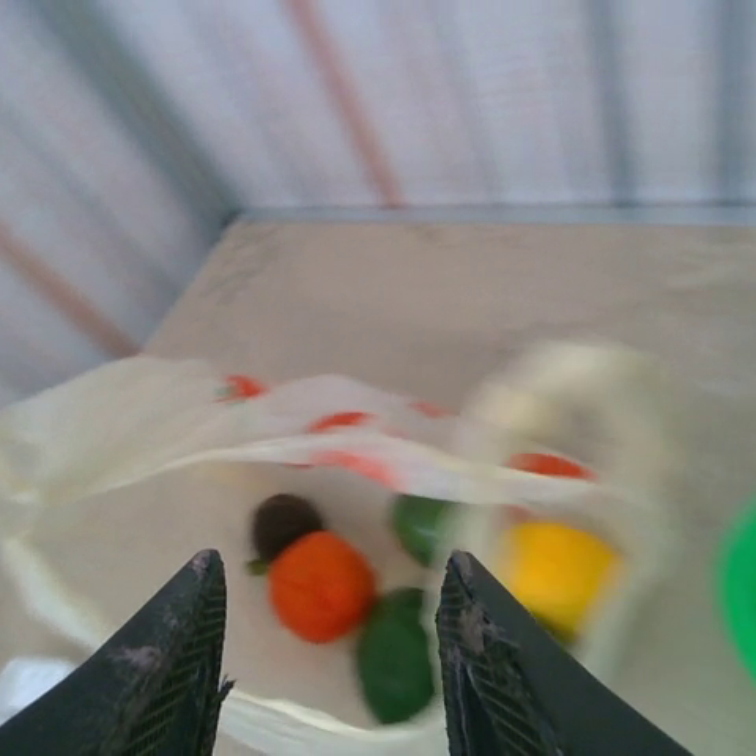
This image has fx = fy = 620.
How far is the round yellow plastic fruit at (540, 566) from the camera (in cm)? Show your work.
Real size ≈ 5.7 cm
Edges: (506, 546), (597, 599)
Size in pixels = sqrt((597 - 506)^2 + (599 - 546)^2) = 105 px
Depth = focal length * real size / size in pixels = 620 * 5.7 / 105 = 33.7 cm
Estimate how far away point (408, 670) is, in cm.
36.0
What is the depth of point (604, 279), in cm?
52.8
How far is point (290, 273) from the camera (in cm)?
74.0
